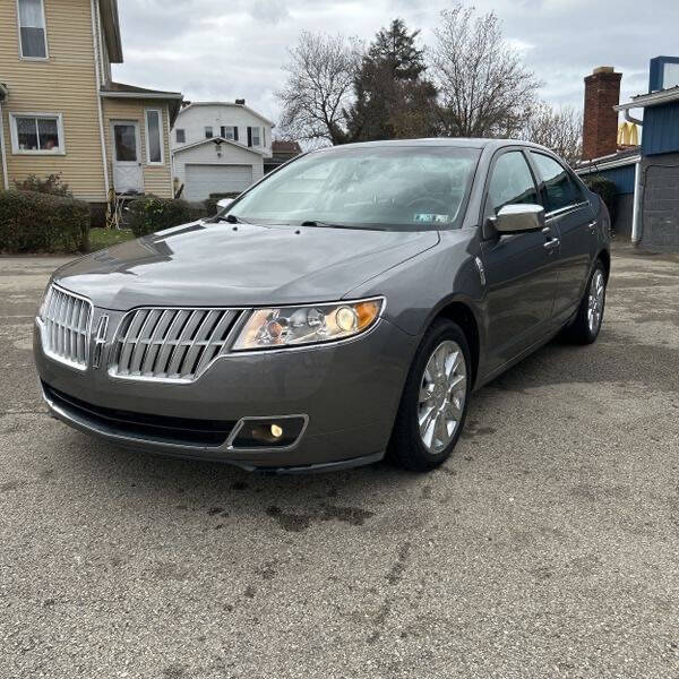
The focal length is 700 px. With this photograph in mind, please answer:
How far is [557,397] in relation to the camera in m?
4.53

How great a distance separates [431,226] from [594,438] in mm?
1471

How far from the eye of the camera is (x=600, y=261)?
586cm

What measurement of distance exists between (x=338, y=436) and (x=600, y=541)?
1108 millimetres

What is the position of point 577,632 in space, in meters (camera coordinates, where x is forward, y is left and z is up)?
(2.21, -0.76, -0.93)

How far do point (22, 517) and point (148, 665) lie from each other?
1167 mm

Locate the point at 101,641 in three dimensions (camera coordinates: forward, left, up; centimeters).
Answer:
(215, 74, -93)

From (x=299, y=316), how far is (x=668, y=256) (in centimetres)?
1374

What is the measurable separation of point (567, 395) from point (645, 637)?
99.5 inches

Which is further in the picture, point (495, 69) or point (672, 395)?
point (495, 69)

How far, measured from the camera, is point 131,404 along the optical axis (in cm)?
275

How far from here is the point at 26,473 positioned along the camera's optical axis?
3316mm

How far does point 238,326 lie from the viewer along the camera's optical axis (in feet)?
8.73

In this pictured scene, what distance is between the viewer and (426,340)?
3086mm

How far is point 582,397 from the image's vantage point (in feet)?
14.9

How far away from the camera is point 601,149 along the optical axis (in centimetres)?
2381

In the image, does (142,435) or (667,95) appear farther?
(667,95)

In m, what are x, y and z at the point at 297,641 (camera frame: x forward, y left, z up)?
(2.17, 0.13, -0.94)

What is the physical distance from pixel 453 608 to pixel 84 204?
496 inches

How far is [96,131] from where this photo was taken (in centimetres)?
2064

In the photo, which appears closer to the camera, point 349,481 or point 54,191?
point 349,481

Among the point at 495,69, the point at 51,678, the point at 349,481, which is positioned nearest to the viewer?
the point at 51,678

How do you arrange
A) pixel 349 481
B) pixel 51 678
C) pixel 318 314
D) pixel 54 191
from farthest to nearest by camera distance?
pixel 54 191, pixel 349 481, pixel 318 314, pixel 51 678
